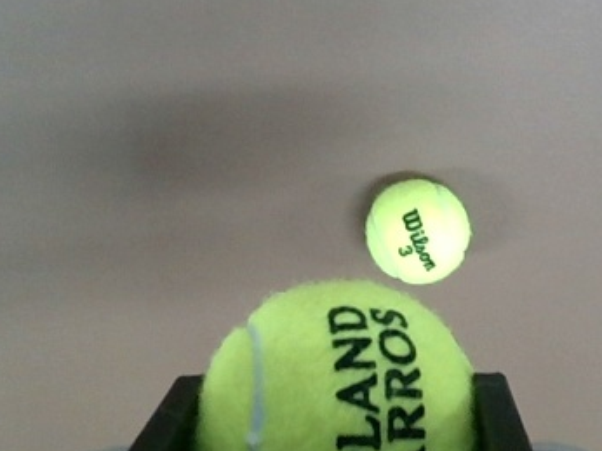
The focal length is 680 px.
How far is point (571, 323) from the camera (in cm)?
51.7
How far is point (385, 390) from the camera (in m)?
0.12
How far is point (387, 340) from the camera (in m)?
0.13
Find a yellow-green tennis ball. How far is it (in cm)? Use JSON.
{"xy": [336, 441], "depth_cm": 11.5}
